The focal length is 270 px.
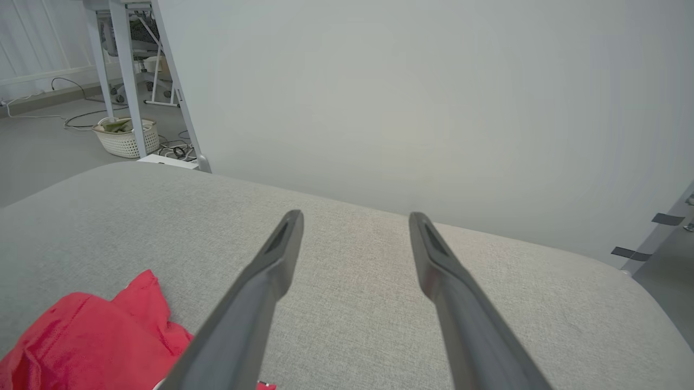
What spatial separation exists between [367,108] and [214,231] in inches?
15.29

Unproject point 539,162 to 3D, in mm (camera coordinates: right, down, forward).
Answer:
(365, -58, 493)

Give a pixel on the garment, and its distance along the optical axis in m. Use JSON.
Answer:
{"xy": [92, 342], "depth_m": 0.228}

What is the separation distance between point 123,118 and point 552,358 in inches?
74.79

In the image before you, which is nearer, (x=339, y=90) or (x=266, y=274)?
(x=266, y=274)

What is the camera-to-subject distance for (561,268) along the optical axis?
0.380m

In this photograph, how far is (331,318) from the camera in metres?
0.290

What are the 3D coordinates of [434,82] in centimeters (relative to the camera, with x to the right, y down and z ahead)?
(16.5, -20.8, 49.8)

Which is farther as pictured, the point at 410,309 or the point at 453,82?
the point at 453,82

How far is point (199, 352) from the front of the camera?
0.057 m

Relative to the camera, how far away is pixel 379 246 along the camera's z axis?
1.281 feet

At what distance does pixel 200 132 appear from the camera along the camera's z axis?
2.861 feet

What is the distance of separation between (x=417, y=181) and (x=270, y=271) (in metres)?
0.575

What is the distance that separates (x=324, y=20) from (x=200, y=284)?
512 mm

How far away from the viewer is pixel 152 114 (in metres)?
1.924

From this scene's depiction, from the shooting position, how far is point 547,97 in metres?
0.436

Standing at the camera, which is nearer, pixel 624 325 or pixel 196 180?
pixel 624 325

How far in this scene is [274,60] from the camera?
613mm
